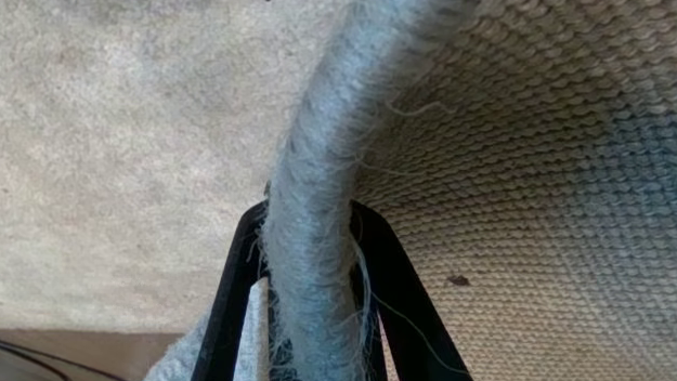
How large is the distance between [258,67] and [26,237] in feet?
0.987

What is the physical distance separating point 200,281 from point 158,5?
27.1 cm

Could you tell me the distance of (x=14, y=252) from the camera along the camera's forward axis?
1.711 feet

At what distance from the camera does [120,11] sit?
0.862 ft

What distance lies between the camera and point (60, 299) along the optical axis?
1.974ft

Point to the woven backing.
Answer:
(639, 182)

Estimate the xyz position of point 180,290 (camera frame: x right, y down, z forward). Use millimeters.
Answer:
(-118, 74, 512)

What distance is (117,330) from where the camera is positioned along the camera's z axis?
0.644 m

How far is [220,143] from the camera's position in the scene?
0.329 metres

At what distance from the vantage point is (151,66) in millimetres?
289

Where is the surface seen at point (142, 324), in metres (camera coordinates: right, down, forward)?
(-0.176, 0.120, 0.611)

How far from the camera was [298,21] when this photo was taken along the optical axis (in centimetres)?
25.0

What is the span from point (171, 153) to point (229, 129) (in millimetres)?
44

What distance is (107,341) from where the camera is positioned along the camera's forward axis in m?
0.713
